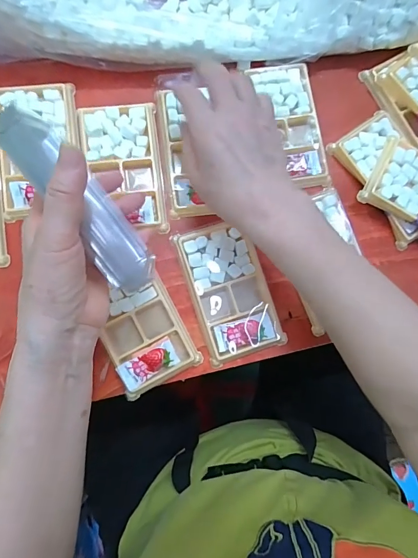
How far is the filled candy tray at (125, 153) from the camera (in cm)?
36.9
